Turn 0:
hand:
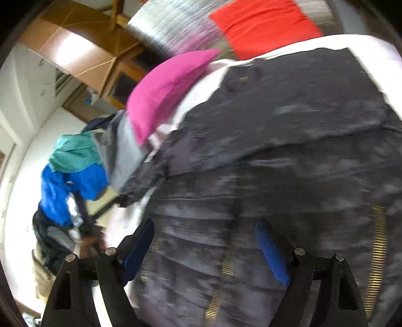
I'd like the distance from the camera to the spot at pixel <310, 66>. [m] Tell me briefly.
About 0.181 m from the camera.
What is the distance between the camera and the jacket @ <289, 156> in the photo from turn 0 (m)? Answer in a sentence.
The camera is 0.166 m from the jacket @ <289, 156> in the photo from turn 0.
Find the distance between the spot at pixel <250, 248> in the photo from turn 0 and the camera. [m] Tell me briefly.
0.147 m.
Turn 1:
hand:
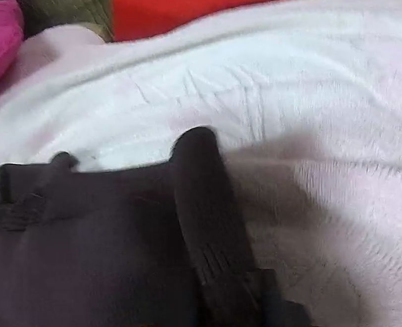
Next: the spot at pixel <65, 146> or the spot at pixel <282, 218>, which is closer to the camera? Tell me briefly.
Should be the spot at pixel <282, 218>.
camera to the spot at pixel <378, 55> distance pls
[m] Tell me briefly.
Roughly 0.199 m from the viewpoint.
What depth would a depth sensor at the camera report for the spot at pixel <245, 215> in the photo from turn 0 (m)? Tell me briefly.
About 0.174 m from the camera.
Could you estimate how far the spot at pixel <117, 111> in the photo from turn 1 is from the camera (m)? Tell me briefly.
I'd estimate 0.264 m.
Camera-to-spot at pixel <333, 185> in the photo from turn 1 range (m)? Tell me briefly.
About 0.152 m.
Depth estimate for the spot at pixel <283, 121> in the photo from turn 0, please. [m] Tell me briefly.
About 0.195 m.
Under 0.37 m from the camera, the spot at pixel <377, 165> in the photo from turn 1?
yep
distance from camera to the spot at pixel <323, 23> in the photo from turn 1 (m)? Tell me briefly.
About 0.243 m from the camera.
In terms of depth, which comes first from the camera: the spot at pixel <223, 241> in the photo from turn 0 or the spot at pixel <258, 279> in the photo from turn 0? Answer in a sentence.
It's the spot at pixel <258, 279> in the photo from turn 0.
